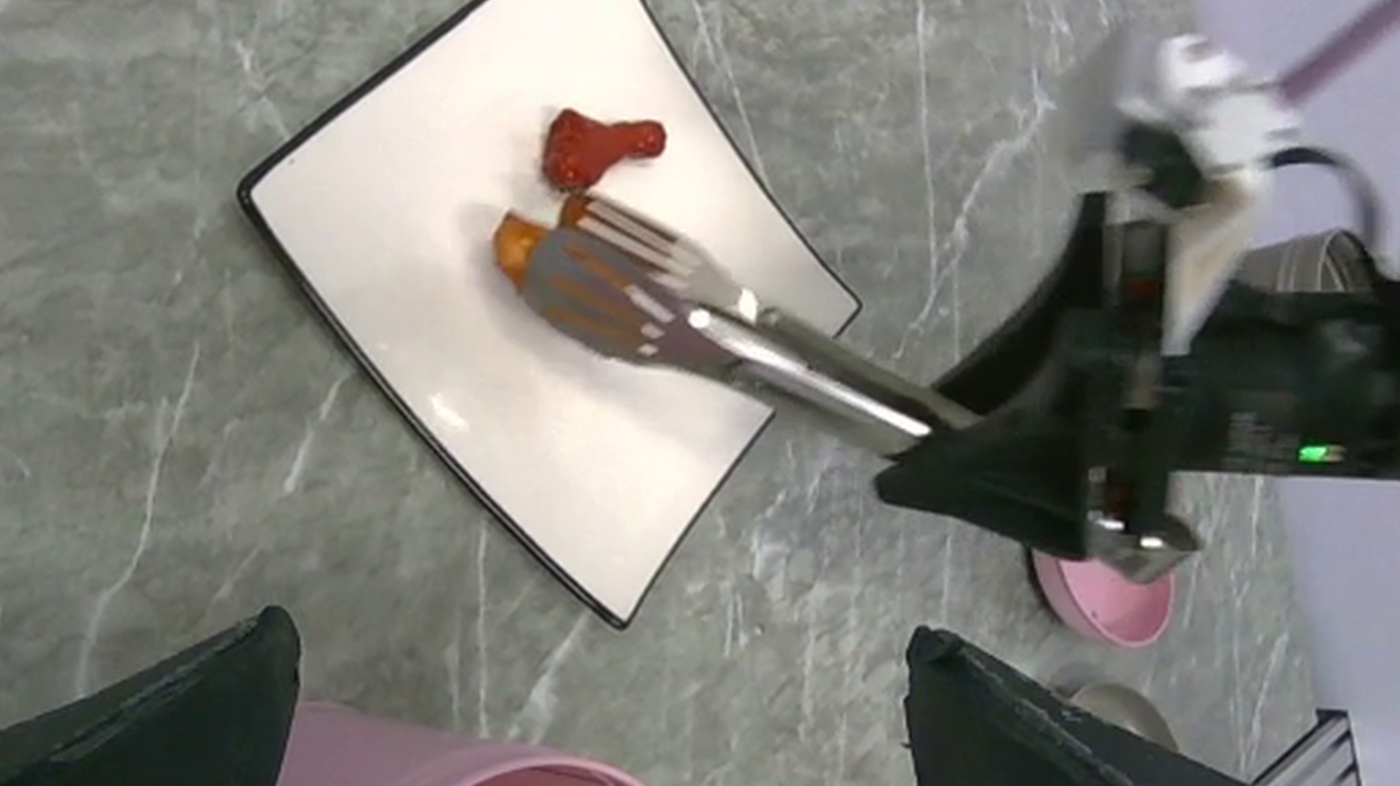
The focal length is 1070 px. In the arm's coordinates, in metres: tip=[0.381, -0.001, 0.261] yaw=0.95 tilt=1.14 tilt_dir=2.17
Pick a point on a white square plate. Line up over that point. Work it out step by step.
White square plate: pixel (599, 457)
Going straight down, the gripper lands at: (174, 657)
Error right in the picture ≈ 0.155 m
Error up in the picture ≈ 0.085 m
Picture right, in the arm's axes = (cos(yaw), sin(yaw)) = (cos(0.95), sin(0.95)) = (0.582, 0.813)
Picture up, in the arm's axes = (-sin(yaw), cos(yaw)) = (-0.813, 0.582)
Move = error right · picture right + error up · picture up = 0.155 · (0.582, 0.813) + 0.085 · (-0.813, 0.582) = (0.021, 0.175) m
Target = tip + move = (0.381, -0.001) + (0.021, 0.175) = (0.402, 0.174) m
Length of the move = √(0.021² + 0.175²) = 0.176 m
Already lined up (within 0.02 m)? 0.176 ≥ 0.02, so no
